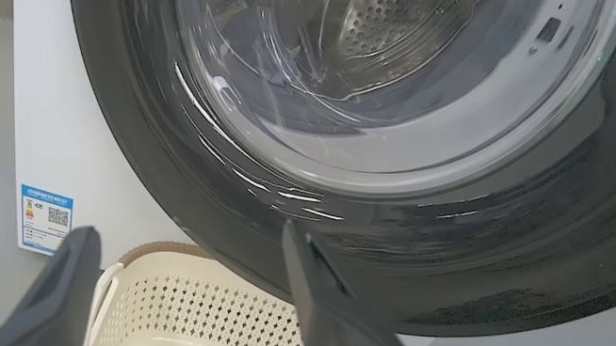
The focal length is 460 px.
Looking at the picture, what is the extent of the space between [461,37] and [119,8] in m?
0.303

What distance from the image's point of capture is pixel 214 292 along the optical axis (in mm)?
532

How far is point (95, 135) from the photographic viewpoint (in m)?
0.440

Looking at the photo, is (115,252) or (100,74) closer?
(100,74)

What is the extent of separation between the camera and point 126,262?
0.450 metres

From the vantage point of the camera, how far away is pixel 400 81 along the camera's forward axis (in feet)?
1.529

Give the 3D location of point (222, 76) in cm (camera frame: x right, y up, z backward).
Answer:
(-8.2, 9.2, -43.1)

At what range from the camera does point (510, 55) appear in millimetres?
448

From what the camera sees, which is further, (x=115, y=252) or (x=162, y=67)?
(x=115, y=252)

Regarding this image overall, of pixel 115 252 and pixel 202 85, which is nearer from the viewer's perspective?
pixel 202 85

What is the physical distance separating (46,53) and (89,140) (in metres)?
0.100

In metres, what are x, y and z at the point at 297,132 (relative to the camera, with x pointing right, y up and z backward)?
(-0.013, 0.041, -0.474)

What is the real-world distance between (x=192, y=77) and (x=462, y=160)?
0.270 m

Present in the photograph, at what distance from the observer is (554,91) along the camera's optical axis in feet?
1.460

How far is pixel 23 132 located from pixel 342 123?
333mm

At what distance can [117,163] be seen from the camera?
1.513ft

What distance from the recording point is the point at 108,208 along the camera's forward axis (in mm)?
496

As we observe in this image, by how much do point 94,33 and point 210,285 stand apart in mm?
308

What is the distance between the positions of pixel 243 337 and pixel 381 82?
0.339m

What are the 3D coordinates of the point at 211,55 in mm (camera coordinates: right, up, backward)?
(-90, 111, -419)

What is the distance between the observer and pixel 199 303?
53.7cm
